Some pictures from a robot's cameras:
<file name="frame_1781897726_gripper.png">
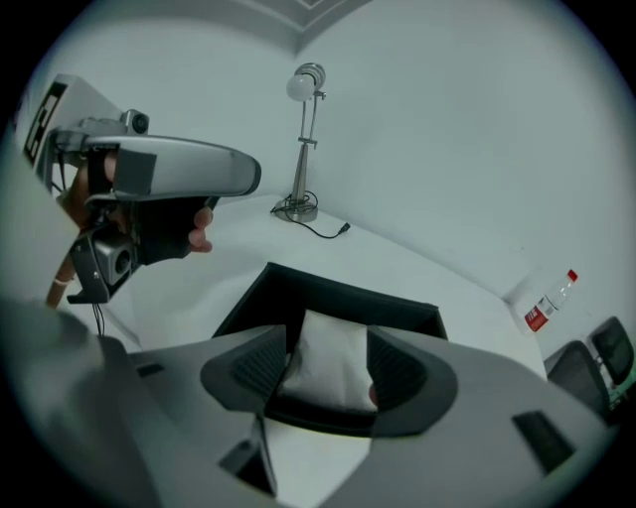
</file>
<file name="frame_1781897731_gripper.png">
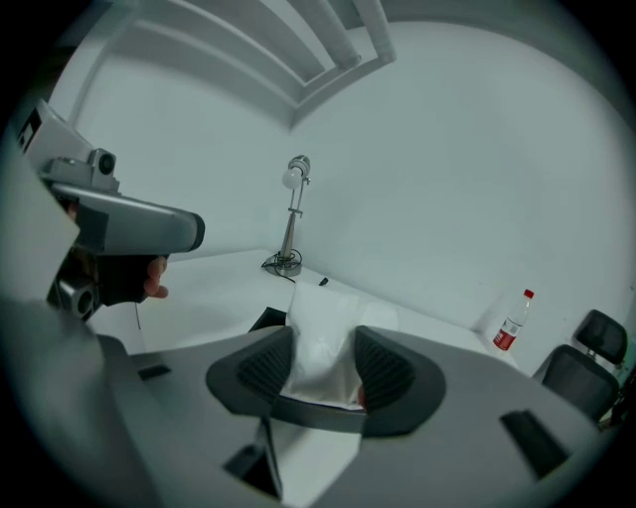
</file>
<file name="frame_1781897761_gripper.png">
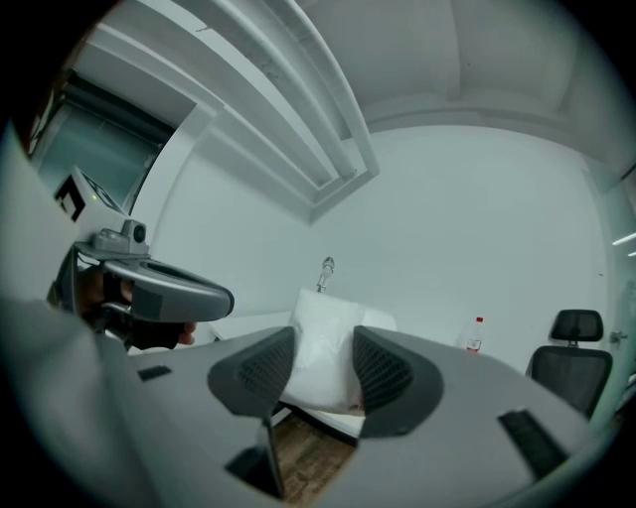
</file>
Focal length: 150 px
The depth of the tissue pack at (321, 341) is 10.8 centimetres.
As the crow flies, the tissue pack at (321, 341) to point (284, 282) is 95.7 centimetres.
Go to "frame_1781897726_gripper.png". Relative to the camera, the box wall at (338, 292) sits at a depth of 14.8 centimetres.
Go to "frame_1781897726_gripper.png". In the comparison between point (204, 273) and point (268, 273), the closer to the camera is point (268, 273).
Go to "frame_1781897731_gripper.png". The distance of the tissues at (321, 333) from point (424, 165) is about 60.6 centimetres.
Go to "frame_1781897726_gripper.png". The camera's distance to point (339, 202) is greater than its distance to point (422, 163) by 22.0 centimetres.
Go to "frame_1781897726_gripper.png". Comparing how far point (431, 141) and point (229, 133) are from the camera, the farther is point (229, 133).
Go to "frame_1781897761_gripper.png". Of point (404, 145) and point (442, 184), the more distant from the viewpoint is point (404, 145).
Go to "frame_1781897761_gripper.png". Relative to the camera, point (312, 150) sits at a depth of 96.3 centimetres.
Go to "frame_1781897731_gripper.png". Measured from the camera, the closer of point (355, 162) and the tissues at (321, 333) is the tissues at (321, 333).
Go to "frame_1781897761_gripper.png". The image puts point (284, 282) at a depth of 102.1 centimetres.
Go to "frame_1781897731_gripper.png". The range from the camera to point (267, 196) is 74.9 centimetres.
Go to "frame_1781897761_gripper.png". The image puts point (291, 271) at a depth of 107.0 centimetres.
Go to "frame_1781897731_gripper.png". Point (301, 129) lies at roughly 66.5 centimetres from the camera.
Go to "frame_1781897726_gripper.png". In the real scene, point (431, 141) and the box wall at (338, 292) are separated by 48.0 centimetres, point to point.
